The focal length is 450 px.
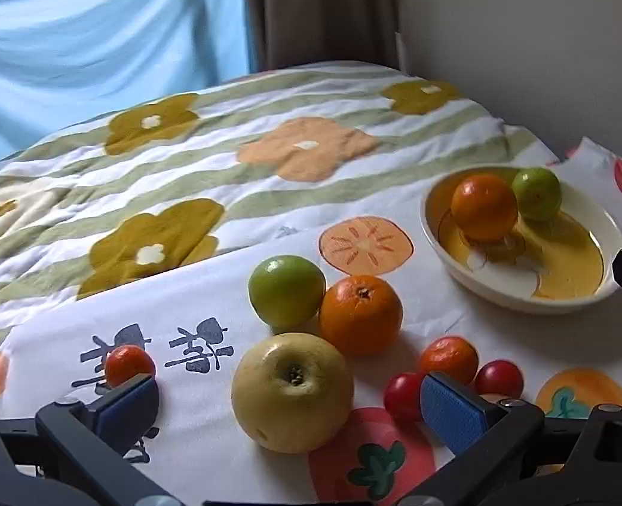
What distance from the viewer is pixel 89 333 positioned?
0.343m

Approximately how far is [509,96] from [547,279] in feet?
3.206

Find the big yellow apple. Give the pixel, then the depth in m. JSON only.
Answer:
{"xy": [293, 391], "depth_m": 0.230}

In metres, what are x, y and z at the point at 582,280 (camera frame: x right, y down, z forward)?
(0.238, 0.021, 0.338)

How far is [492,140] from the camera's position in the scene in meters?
0.880

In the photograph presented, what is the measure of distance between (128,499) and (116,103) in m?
1.629

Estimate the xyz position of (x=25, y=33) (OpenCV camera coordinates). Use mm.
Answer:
(-945, -760, 1146)

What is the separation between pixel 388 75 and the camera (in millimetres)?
1279

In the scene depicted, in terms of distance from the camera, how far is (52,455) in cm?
7.8

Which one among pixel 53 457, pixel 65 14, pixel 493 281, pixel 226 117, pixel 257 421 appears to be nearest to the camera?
pixel 53 457

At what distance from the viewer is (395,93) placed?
1147 millimetres

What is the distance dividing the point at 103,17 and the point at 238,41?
1.664 feet

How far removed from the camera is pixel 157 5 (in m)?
1.314

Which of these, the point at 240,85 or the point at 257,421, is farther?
the point at 240,85

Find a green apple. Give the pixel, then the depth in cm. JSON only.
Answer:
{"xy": [287, 291], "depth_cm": 31.0}

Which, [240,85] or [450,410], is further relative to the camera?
[240,85]

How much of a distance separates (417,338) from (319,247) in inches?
5.17

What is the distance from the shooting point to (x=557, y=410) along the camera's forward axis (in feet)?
0.848

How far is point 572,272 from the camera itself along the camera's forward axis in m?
0.348
